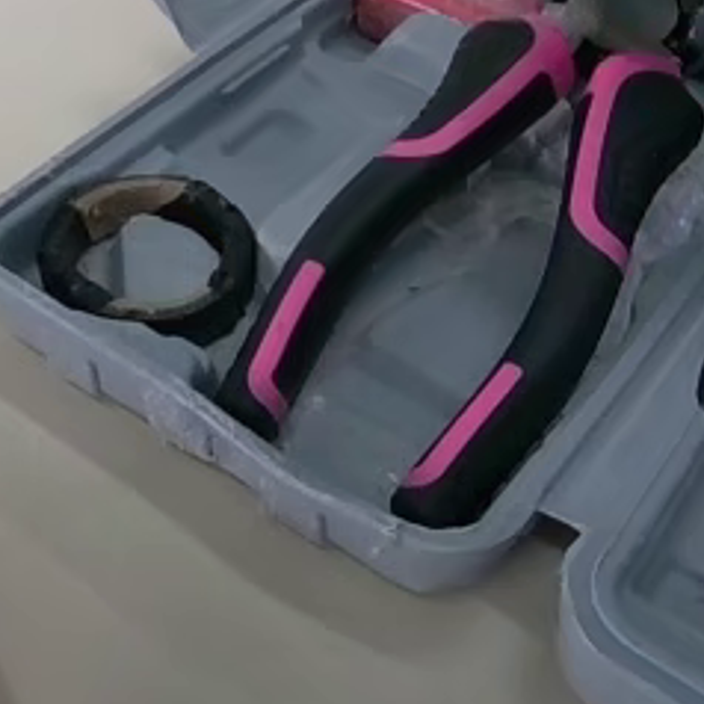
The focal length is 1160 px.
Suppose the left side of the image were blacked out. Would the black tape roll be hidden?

yes

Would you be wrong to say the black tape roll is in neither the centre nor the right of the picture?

no

